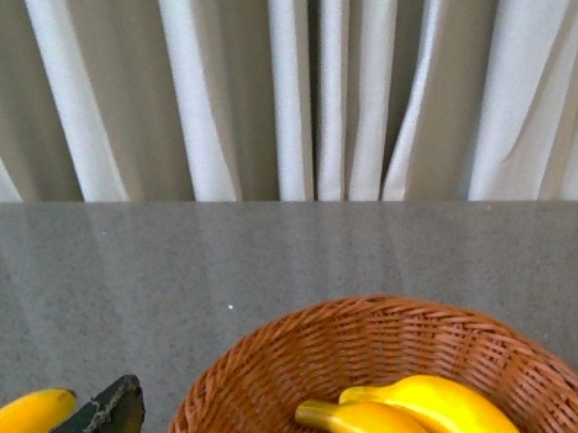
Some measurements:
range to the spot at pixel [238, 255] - 22.8 in
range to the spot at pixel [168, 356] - 18.0 in
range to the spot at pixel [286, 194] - 26.2 in
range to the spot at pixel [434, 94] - 23.4 in
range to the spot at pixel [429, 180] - 25.7 in
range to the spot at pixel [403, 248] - 22.5 in
